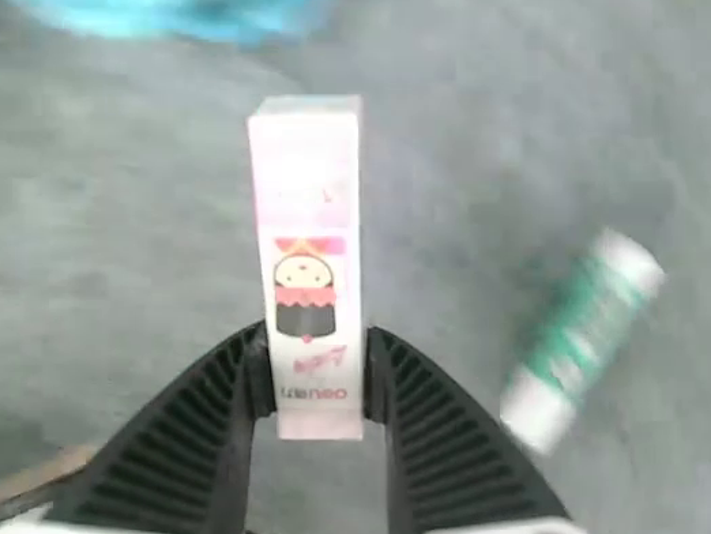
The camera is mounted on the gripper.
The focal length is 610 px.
does the spot at pixel (595, 194) sit closer to the lens than the spot at pixel (224, 394) does no
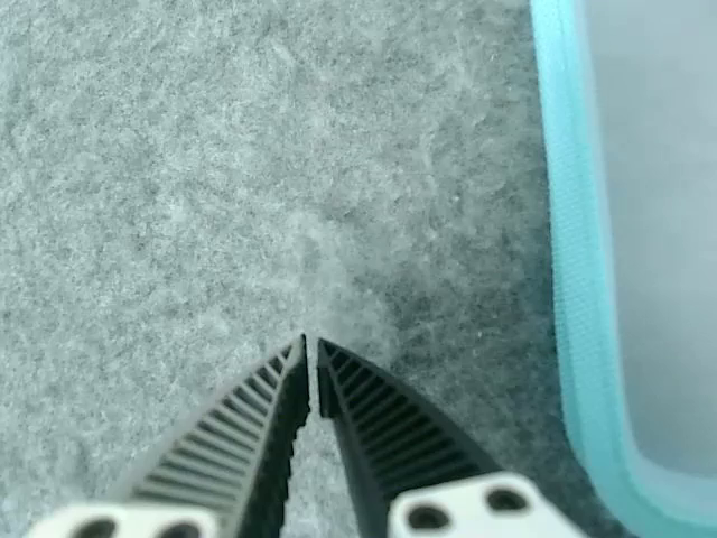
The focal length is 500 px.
does the spot at pixel (283, 298) sit closer to the lens than the spot at pixel (504, 434) does no
